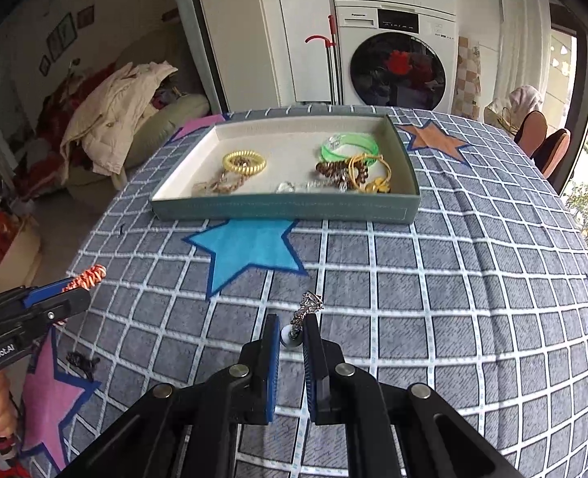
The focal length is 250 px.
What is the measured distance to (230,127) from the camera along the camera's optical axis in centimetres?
38.8

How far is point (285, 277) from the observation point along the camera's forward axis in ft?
0.670

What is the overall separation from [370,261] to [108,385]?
10.27 inches

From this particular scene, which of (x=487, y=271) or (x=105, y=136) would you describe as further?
(x=105, y=136)

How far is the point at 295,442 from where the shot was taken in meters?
0.118

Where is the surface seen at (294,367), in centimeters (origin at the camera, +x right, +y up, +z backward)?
(0.1, -8.7, -15.4)

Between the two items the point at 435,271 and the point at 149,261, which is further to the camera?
the point at 149,261

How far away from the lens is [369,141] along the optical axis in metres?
0.312

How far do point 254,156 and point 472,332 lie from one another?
31.1 cm

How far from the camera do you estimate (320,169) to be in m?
0.279

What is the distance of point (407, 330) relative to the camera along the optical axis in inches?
6.29

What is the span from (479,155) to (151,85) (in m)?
1.252

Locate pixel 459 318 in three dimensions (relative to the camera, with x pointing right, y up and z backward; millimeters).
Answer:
(130, -59, -157)

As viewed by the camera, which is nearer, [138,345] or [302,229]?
[138,345]

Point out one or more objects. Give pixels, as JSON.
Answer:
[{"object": "chain", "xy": [306, 311]}]

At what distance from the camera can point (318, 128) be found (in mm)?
369

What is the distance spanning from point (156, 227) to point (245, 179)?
0.409ft

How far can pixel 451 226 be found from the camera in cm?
21.9
